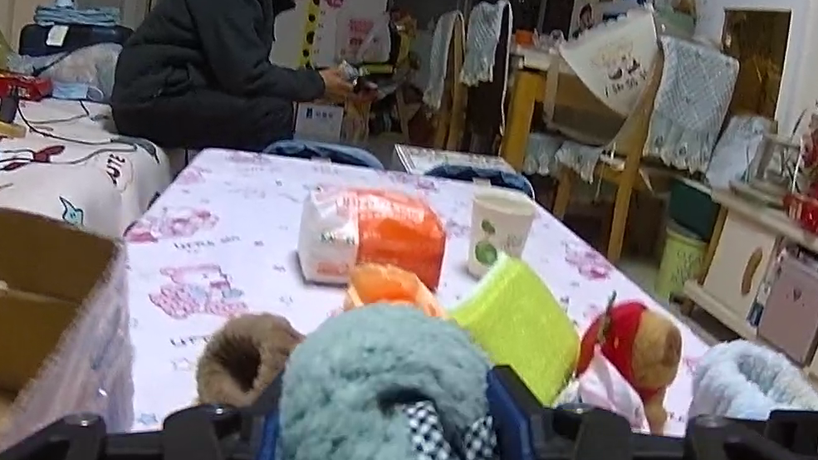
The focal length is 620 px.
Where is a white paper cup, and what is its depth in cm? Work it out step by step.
Pixel: (502, 216)
Opposite edges: (470, 231), (527, 237)
Size in pixels = sqrt((527 - 470)^2 + (237 - 231)^2) = 57 px
True size: about 5.3 cm
Depth = focal length * true size / size in pixels = 620 * 5.3 / 57 = 57.6 cm
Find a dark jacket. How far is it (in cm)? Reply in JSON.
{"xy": [207, 36], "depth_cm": 131.4}
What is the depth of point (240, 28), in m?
1.313
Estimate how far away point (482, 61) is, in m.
2.114
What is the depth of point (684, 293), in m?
1.703
